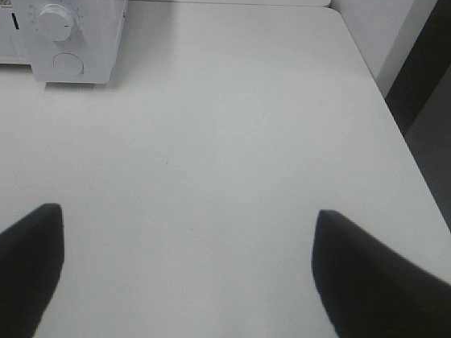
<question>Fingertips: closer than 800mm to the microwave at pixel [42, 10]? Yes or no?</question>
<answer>yes</answer>
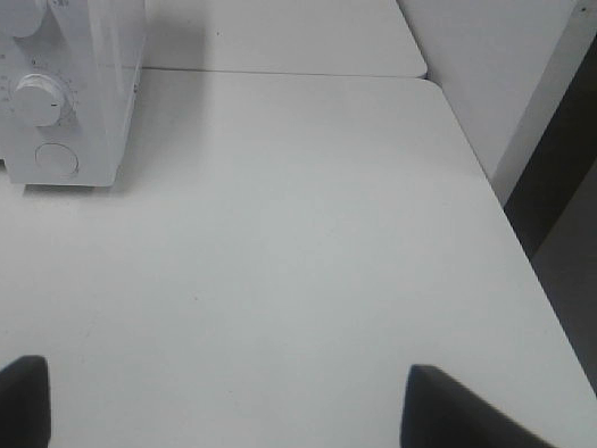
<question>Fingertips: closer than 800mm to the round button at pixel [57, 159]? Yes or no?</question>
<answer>yes</answer>
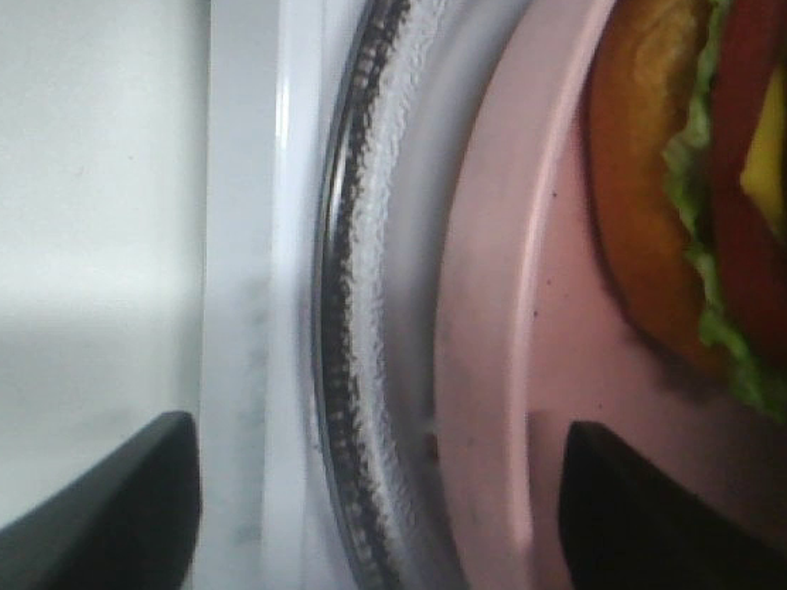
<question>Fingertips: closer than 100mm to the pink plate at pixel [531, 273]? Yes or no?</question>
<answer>yes</answer>
